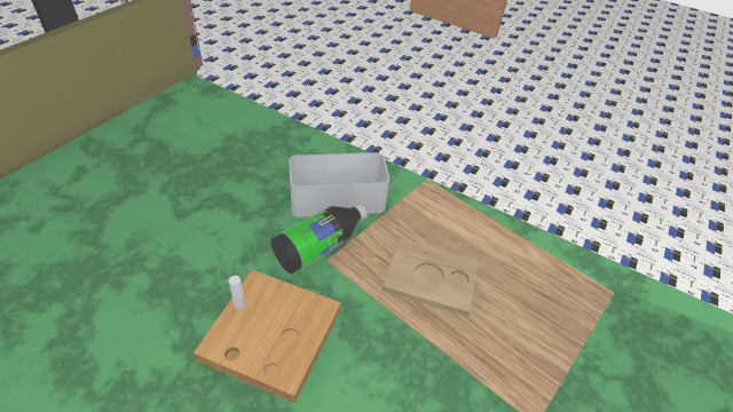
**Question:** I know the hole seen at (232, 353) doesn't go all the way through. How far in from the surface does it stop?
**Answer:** 1.1 cm

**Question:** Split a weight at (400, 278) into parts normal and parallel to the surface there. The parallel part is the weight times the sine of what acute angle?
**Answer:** 0°

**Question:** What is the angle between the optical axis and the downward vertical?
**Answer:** 44°

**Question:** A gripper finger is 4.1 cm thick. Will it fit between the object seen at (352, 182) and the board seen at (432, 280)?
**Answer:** yes

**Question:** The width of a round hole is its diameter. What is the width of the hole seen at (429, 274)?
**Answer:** 5.1 cm

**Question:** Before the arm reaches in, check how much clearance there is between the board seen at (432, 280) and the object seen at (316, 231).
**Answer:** 7.0 cm

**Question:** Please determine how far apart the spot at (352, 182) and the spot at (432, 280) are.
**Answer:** 27.0 cm

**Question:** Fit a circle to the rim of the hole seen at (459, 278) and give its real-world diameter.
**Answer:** 3.2 cm

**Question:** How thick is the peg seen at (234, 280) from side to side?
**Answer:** 1.6 cm

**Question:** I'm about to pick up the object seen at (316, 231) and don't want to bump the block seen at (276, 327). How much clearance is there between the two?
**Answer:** 2.2 cm

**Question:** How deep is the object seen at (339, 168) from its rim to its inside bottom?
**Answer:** 7.4 cm

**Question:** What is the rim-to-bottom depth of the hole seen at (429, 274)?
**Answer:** 0.7 cm

